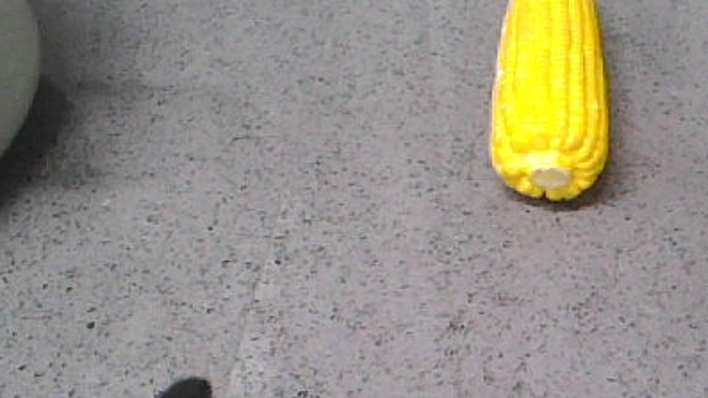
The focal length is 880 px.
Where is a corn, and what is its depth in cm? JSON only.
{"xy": [548, 93], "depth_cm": 37.6}
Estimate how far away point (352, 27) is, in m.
0.488
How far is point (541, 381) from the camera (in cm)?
32.8
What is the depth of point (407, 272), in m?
0.366
